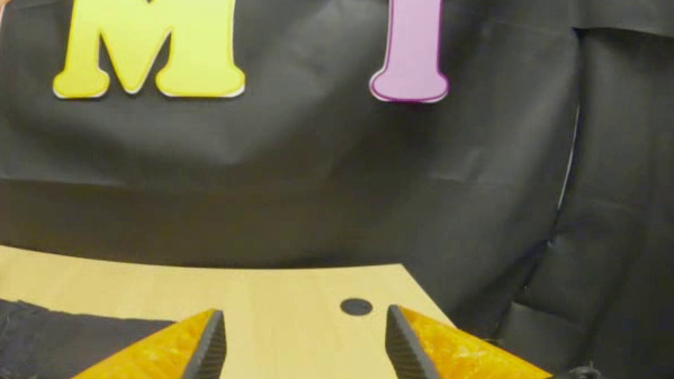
[INFO] the surface at [357, 199] camera range (millimetres): 758
[INFO] measured depth of the surface at [10, 84] (millimetres): 503
[INFO] the surface at [334, 246] camera depth (millimetres): 780
[INFO] depth to the surface at [487, 290] (millimetres): 939
